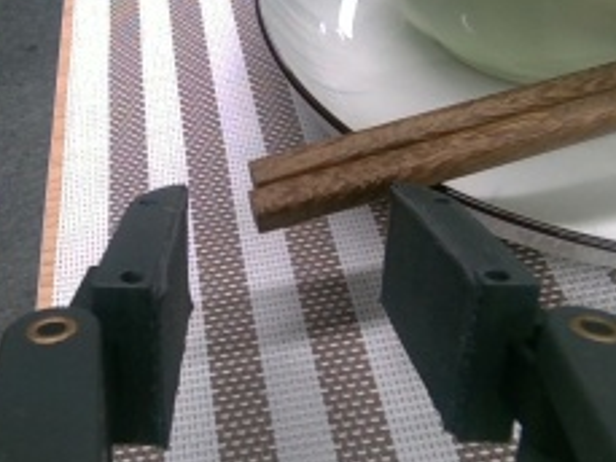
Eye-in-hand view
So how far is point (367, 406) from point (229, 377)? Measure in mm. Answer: Close to 29 millimeters.
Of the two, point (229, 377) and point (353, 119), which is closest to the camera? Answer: The nearer one is point (229, 377).
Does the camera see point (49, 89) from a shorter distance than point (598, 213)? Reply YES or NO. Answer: NO
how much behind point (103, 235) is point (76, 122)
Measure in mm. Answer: Depth difference is 25 millimeters.
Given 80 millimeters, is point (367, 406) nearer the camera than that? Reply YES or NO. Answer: NO
